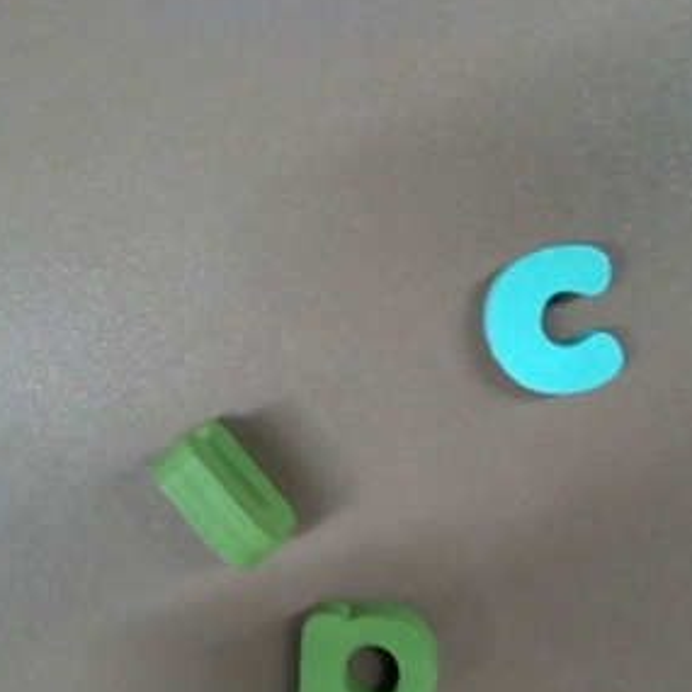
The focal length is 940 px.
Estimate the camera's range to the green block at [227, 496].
The depth is 15.0 cm.
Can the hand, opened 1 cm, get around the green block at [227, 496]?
no
